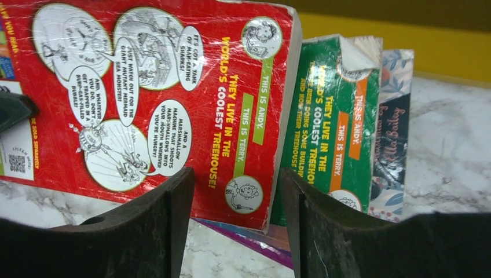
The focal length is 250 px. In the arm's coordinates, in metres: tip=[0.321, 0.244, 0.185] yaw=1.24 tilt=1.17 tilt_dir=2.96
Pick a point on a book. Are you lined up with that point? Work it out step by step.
Book: at (157, 84)
Spot straight below the gripper: (236, 171)
Error right in the image ≈ -0.040 m
Error up in the image ≈ 0.052 m
Image right, in the arm's axes = (cos(yaw), sin(yaw)) = (cos(1.24), sin(1.24)) = (0.325, 0.946)
Image up, in the arm's axes = (-sin(yaw), cos(yaw)) = (-0.946, 0.325)
Move = error right * image right + error up * image up = -0.040 * (0.325, 0.946) + 0.052 * (-0.946, 0.325) = (-0.062, -0.021) m
New position = tip + move = (0.321, 0.244) + (-0.062, -0.021) = (0.259, 0.223) m
Distance to move = sqrt((-0.062)^2 + (-0.021)^2) = 0.065 m
Lined up (within 0.02 m)? 0.065 >= 0.02, so no
